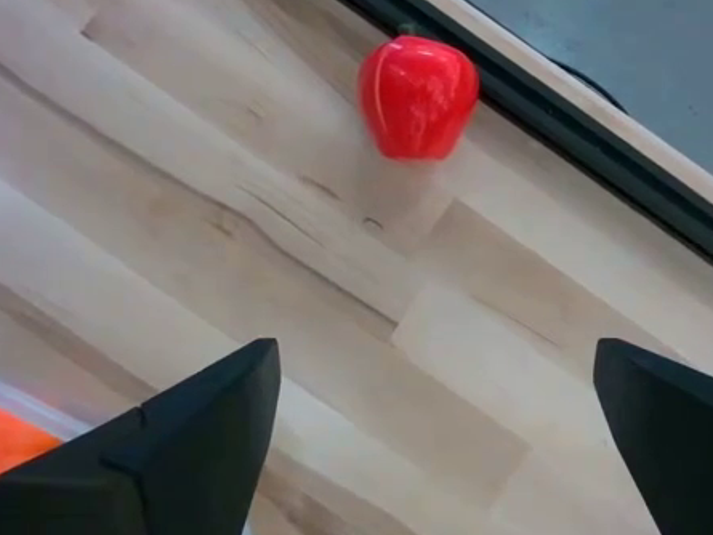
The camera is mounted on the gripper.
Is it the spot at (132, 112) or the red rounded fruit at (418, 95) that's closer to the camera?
The red rounded fruit at (418, 95) is nearer.

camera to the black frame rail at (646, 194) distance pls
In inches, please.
Estimated at 10 in.

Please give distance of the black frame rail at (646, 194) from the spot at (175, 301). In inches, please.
Close to 10 in.

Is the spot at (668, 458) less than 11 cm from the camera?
yes

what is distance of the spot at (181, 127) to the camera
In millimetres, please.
Approximately 291 mm.

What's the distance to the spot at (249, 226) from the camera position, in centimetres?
The camera is 29 cm from the spot at (249, 226).

